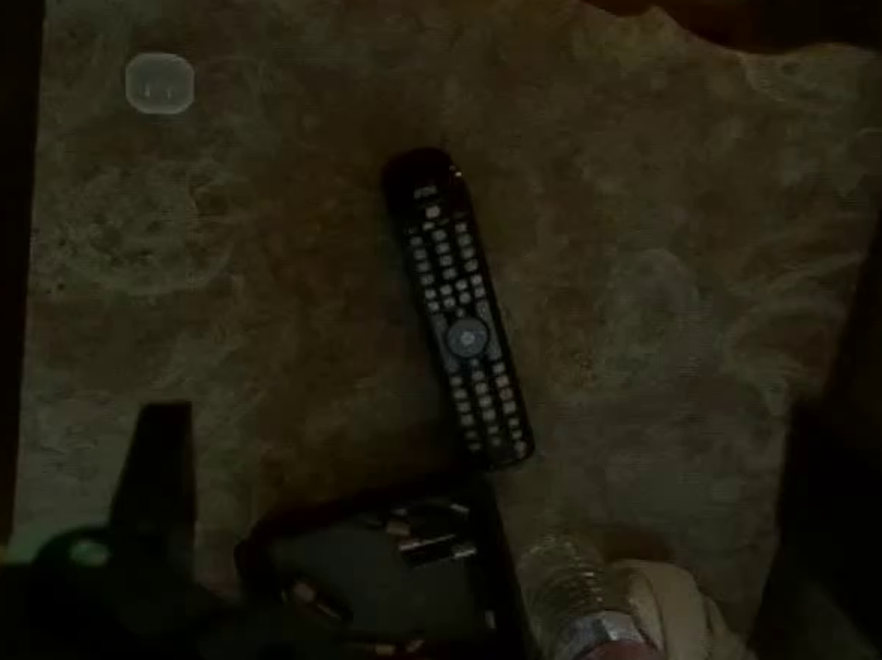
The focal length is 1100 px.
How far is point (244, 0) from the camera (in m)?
0.64
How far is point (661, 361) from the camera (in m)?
0.72
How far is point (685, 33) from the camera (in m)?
0.65
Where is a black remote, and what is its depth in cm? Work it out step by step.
Pixel: (424, 186)
Edge pixels: (414, 151), (503, 466)
Span in the image = sqrt((503 - 414)^2 + (466 - 151)^2) = 327 px
True span ≈ 20.5 cm
Depth = focal length * true span / span in the image = 1100 * 20.5 / 327 = 69.0 cm
